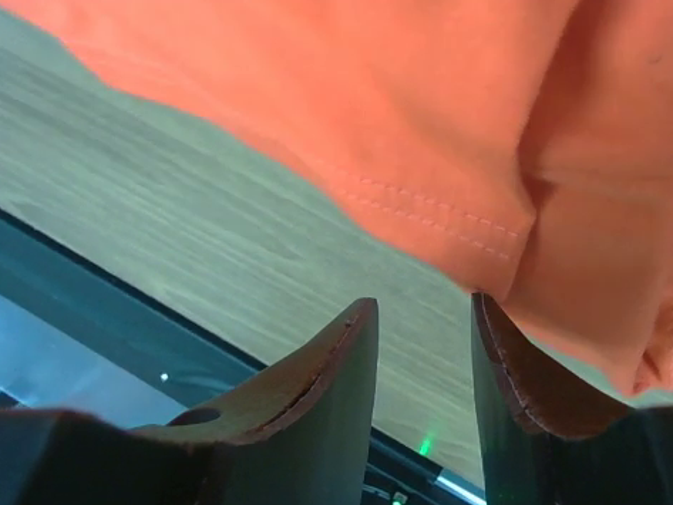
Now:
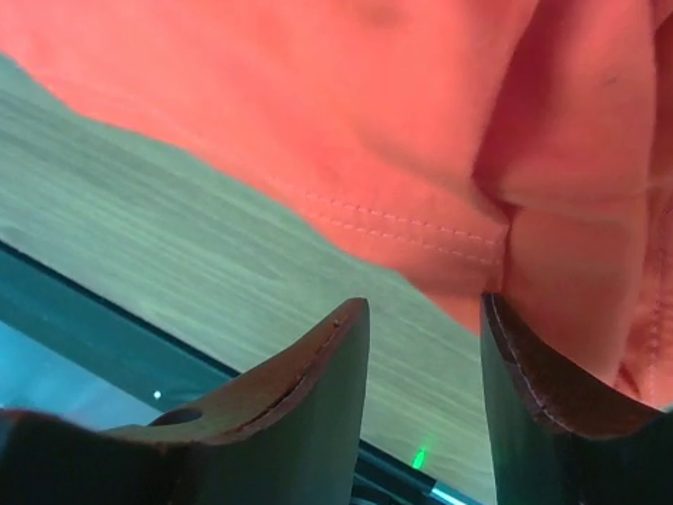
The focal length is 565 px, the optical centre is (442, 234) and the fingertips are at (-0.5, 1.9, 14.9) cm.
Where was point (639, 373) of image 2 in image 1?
[661, 356]
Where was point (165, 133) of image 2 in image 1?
[198, 105]
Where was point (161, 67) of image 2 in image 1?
[202, 37]
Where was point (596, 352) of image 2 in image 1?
[625, 334]
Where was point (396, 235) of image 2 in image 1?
[421, 217]
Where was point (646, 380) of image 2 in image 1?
[667, 363]
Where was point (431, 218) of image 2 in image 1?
[459, 203]
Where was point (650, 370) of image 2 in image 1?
[672, 353]
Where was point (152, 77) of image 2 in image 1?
[192, 48]
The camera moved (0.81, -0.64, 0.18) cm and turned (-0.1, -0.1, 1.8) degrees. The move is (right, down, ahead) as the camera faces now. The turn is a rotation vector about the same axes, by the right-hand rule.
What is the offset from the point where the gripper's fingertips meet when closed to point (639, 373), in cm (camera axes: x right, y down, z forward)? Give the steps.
Match in image 1: (661, 356)
Lens distortion: small
With the camera's turn undone = (661, 356) rotated by (0.1, 0.1, -1.8) degrees = (666, 348)
Disparity in x = 666 - 639 = 27 px
Pixels from centre = 666 - 442 = 224 px
Depth = (focal length * move right - pixels from centre * move ahead) / disparity = (565 * 0.81 - 224 * 0.18) / 27 = (457.65 - 40.32) / 27 = 417.33 / 27 = 15.5 cm
Right of the camera = (x - centre x) * depth / focal length = (639 - 442) * 15.5 / 565 = 5.4 cm
Down from the camera = (y - centre y) * depth / focal length = (373 - 234) * 15.5 / 565 = 3.8 cm
Offset = (right, down, depth) - fingertips = (5.4, 3.8, 15.5) - (-0.5, 1.9, 14.9) = (5.9, 1.9, 0.6) cm
If I closed now, would that point be between the fingertips? no
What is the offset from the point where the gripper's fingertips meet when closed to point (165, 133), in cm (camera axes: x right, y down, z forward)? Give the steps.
Match in image 1: (198, 105)
Lens distortion: small
With the camera's turn undone = (198, 105) rotated by (0.1, 0.1, -1.8) degrees = (195, 112)
Disparity in x = 195 - 165 = 30 px
Pixels from centre = 195 - 442 = -247 px
Depth = (focal length * move right - pixels from centre * move ahead) / disparity = (565 * 0.81 - (-247) * 0.18) / 30 = (457.65 - (-44.46)) / 30 = 502.11 / 30 = 16.7 cm
Right of the camera = (x - centre x) * depth / focal length = (165 - 442) * 16.7 / 565 = -8.2 cm
Down from the camera = (y - centre y) * depth / focal length = (133 - 234) * 16.7 / 565 = -3.0 cm
Offset = (right, down, depth) - fingertips = (-8.2, -3.0, 16.7) - (-0.5, 1.9, 14.9) = (-7.7, -4.9, 1.8) cm
If I closed now, would that point be between the fingertips? no
